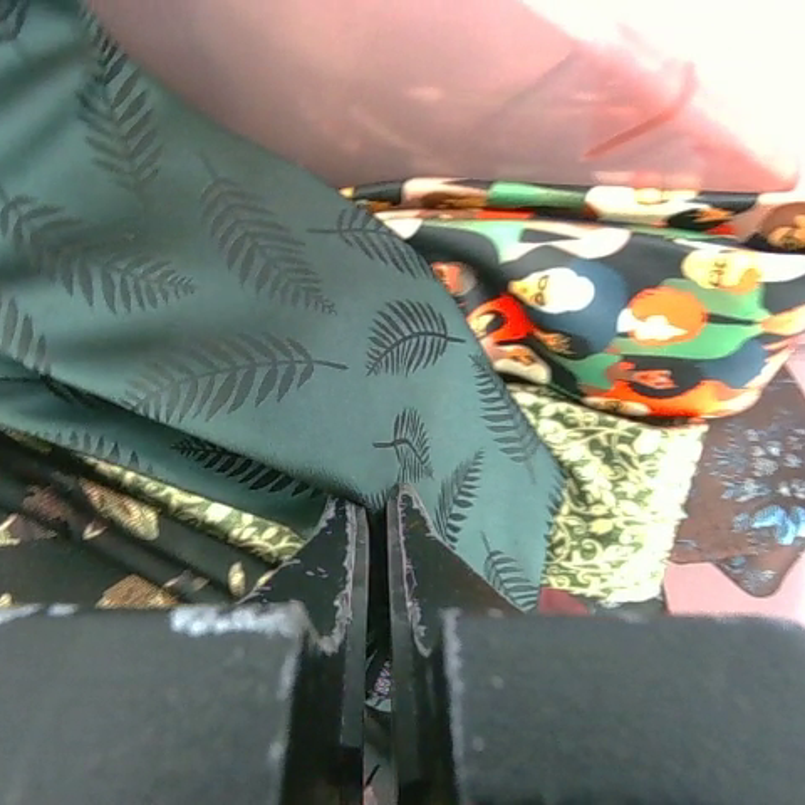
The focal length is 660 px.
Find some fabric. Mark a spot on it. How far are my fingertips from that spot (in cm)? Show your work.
Where the fingertips would meet: at (377, 495), depth ~ 14.9 cm
Fabric: at (649, 302), depth ~ 15.8 cm
Forward = object depth - fingertip depth = 15.8 - 14.9 = 0.9 cm
Right of the fingertips ~ 6.6 cm
Down from the fingertips ~ -4.5 cm
Straight-line distance = sqrt(forward**2 + right**2 + down**2) = sqrt(0.9**2 + 6.6**2 + (-4.5)**2) = 8.0 cm
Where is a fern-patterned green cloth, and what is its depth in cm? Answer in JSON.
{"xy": [83, 267], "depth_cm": 12.1}
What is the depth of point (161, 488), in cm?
14.4
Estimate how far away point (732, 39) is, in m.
0.137
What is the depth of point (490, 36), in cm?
13.0
